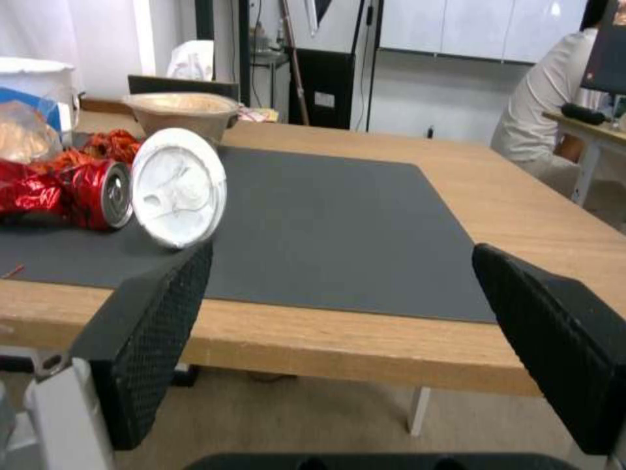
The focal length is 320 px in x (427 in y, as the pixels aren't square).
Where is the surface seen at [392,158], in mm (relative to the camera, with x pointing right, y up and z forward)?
(159, 120, 633)

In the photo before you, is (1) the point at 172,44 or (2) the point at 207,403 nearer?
(1) the point at 172,44

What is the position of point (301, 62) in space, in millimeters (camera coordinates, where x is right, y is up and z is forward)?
(-101, 1104, 2635)

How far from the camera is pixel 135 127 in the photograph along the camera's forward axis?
0.69 metres

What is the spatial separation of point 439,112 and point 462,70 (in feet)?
1.01

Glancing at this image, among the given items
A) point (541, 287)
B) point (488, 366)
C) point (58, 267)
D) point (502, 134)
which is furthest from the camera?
point (502, 134)

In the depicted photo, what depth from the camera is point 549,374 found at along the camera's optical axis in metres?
0.08

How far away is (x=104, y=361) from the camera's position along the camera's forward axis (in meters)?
0.06

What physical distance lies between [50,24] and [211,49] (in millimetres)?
407

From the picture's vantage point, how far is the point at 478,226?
40.5 cm

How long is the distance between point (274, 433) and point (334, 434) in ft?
0.64

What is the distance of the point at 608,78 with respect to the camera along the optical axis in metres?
1.02

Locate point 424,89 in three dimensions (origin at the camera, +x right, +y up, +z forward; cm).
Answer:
(97.0, 98.2, 275.7)

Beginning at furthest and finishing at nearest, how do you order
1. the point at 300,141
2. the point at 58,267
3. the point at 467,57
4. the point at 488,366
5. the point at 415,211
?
the point at 467,57 > the point at 300,141 > the point at 415,211 > the point at 58,267 > the point at 488,366

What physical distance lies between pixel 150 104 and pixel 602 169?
145.7cm

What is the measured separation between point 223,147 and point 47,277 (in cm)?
37.8

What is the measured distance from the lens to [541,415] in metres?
1.15

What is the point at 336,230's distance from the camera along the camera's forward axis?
1.199 ft

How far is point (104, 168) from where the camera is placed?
31.0 centimetres

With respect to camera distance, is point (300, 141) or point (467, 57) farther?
point (467, 57)

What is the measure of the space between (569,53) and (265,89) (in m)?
1.57

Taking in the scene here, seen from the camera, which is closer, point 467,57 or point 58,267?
point 58,267

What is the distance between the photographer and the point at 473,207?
17.81 inches
